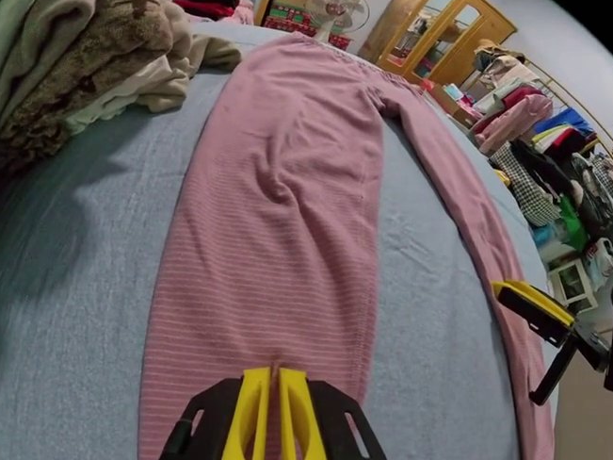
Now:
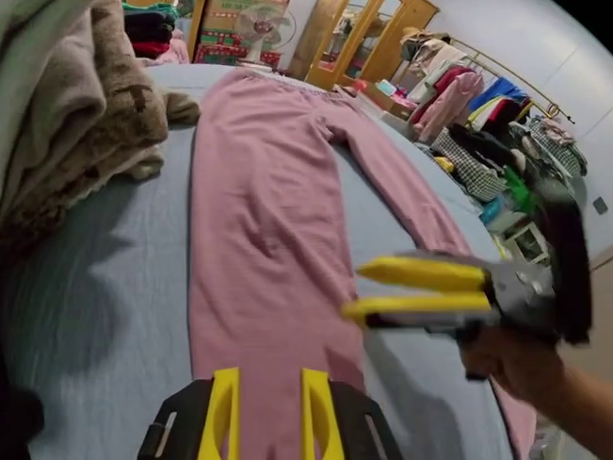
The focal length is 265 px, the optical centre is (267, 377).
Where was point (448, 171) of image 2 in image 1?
[504, 183]
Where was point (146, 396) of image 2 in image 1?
[91, 336]
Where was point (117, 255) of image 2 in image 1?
[106, 180]
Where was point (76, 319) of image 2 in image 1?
[45, 241]
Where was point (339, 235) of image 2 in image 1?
[368, 194]
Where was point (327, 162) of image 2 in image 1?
[371, 126]
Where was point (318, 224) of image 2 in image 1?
[346, 180]
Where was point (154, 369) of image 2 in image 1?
[108, 304]
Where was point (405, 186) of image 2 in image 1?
[456, 173]
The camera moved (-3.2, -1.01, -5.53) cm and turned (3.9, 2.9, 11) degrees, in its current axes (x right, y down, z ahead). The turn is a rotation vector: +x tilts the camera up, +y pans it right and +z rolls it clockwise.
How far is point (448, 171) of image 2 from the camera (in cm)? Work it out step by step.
Same point in image 1: (504, 183)
Lens distortion: too large to triangulate
Depth by eye ≈ 102.1 cm
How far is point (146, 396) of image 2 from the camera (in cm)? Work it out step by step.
Same point in image 1: (91, 336)
Lens distortion: too large to triangulate
Depth by eye ≈ 21.1 cm
